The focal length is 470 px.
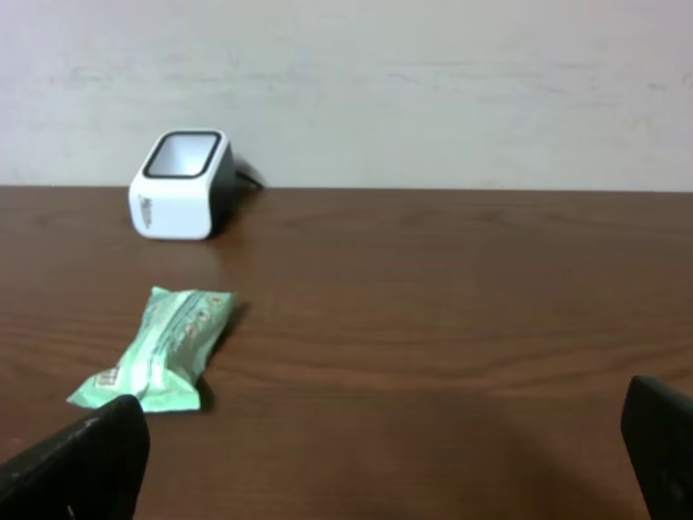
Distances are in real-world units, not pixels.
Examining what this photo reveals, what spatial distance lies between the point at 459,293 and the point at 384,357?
10.0 centimetres

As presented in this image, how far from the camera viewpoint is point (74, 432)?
0.255ft

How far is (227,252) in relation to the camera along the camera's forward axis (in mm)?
477

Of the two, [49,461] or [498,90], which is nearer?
[49,461]

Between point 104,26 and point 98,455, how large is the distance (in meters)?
0.594

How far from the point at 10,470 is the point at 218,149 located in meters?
0.472

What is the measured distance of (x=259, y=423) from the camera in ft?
0.954

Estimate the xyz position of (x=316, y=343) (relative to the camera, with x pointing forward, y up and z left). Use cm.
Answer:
(35.2, -6.2, 2.2)

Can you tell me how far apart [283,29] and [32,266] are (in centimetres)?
35.5

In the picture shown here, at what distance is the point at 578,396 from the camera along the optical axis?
0.291 meters

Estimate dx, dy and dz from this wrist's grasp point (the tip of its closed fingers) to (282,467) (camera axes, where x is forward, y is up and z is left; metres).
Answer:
(0.169, -0.081, 0.041)

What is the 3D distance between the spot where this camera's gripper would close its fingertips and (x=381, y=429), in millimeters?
198

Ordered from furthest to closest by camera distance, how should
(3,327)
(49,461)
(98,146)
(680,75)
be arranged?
(98,146) → (680,75) → (3,327) → (49,461)

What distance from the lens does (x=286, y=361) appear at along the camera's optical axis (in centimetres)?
33.7

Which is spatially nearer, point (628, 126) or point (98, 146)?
point (628, 126)

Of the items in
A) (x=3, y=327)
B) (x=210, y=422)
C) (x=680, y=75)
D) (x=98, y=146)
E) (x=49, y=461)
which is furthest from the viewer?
(x=98, y=146)

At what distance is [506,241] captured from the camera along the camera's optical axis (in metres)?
0.466

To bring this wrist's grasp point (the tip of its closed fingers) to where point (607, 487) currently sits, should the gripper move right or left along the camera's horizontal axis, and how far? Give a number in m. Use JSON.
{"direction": "right", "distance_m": 0.131}

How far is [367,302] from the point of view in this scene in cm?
39.1

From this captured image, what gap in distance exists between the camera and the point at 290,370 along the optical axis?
1.077 feet

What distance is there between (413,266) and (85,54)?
0.459 m

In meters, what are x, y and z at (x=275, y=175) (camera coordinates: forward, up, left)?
(0.602, 0.107, 0.090)

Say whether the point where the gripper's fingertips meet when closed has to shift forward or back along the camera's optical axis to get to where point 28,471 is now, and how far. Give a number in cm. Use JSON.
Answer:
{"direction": "back", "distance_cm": 2.7}

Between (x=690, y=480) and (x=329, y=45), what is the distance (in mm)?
525

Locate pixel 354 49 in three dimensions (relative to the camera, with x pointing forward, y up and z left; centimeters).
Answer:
(51.6, 23.2, -0.9)

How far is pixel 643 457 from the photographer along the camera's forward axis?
0.086 meters

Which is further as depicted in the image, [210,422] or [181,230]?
[181,230]
